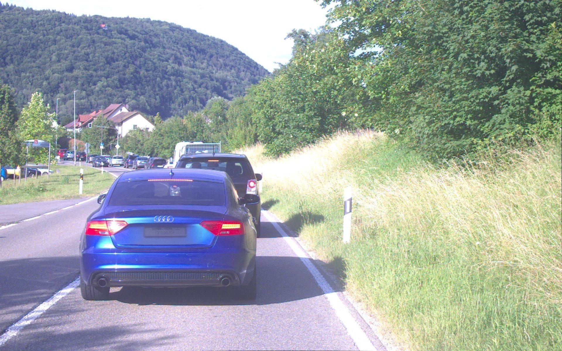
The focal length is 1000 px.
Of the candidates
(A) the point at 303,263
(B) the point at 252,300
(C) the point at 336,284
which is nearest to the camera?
(B) the point at 252,300

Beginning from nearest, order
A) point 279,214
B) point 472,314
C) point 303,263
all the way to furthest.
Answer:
point 472,314
point 303,263
point 279,214

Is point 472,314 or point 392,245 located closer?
point 472,314

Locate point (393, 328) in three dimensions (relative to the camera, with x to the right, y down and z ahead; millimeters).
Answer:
(1015, 1388, 8926)

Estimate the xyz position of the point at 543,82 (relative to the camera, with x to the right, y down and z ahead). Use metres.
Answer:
(6.10, -2.04, 23.11)

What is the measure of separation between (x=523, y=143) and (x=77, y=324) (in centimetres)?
1584

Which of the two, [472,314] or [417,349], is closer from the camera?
[417,349]

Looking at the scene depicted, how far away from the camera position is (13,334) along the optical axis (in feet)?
28.1

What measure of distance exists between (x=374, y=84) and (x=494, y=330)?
2633 centimetres

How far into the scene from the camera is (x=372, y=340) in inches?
333

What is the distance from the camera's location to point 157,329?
899 centimetres

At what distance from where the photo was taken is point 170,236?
9.72 metres

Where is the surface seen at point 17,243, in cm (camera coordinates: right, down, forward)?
(-451, 123, 1731)

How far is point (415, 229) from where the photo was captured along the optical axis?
16.9 metres

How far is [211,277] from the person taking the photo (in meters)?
9.57

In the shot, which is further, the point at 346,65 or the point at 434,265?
the point at 346,65

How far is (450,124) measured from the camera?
27395 millimetres

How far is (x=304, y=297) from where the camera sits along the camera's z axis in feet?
36.2

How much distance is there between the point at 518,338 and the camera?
7.08m

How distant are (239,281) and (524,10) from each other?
15.3 metres

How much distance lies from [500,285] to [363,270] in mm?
2446

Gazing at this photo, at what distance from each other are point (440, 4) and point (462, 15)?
2526 millimetres

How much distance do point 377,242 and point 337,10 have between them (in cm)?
1799
